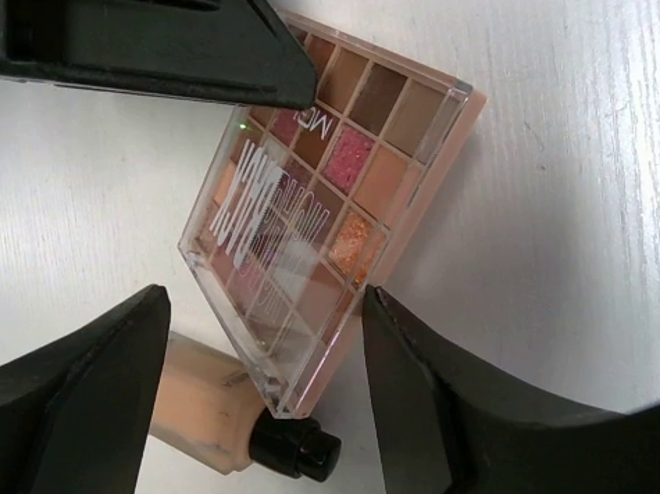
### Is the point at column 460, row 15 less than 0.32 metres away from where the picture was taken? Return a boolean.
True

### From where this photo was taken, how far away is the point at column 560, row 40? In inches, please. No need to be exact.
7 inches.

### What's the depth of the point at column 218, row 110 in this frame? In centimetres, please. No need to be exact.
23 centimetres.

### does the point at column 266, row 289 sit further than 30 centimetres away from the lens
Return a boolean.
False

